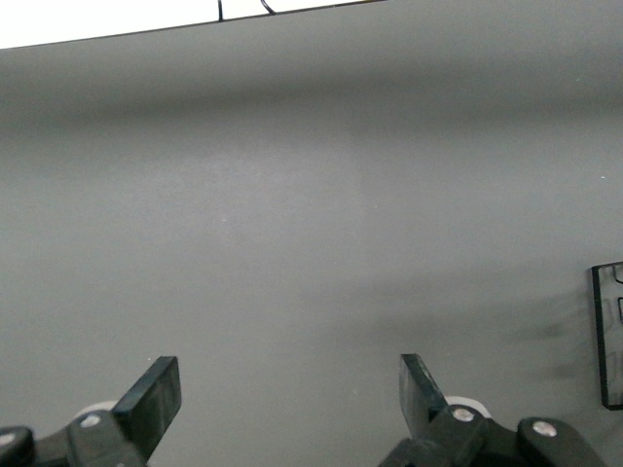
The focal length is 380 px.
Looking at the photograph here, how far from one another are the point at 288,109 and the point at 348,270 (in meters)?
0.26

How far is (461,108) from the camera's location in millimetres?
563

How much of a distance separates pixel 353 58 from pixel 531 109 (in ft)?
0.91

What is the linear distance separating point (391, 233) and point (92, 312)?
0.48m

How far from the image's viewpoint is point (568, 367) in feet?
1.92

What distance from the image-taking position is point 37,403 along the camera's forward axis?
0.60 metres

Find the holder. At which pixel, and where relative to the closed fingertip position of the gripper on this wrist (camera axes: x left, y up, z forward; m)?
(608, 336), offset (-0.465, -0.090, 0.413)

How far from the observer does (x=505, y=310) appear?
58.0cm

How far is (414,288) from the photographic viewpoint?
1.904ft

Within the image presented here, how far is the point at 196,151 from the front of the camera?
573mm

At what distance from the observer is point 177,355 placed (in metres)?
0.59

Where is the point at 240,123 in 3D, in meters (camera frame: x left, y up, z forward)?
(0.111, 0.173, 0.570)

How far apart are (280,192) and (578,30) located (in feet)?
1.64

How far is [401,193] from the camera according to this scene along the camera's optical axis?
572 millimetres

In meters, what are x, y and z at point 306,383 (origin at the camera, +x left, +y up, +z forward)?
(0.013, -0.230, 0.592)
